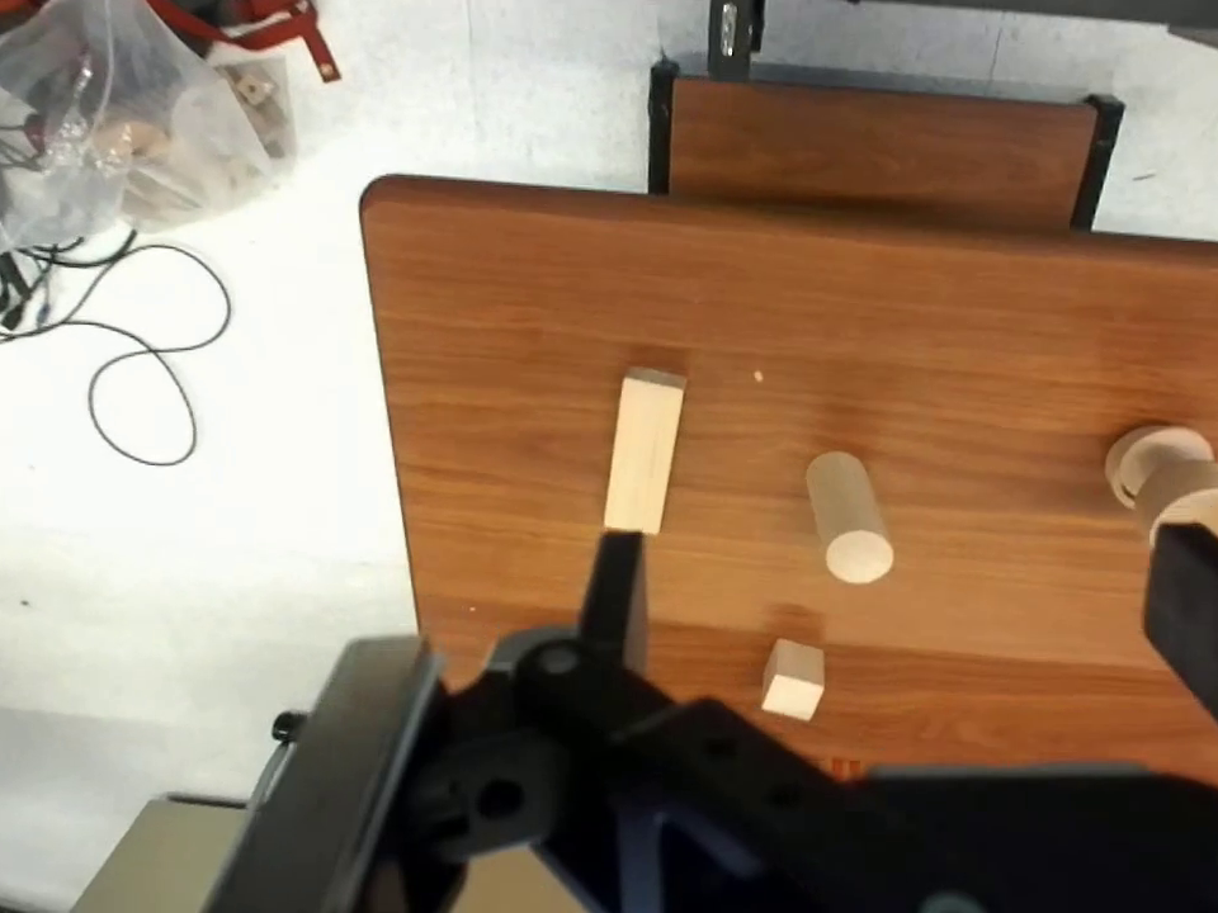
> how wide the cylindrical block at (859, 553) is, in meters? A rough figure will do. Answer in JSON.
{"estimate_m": 0.03}
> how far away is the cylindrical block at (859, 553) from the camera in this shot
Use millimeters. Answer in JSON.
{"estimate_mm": 426}
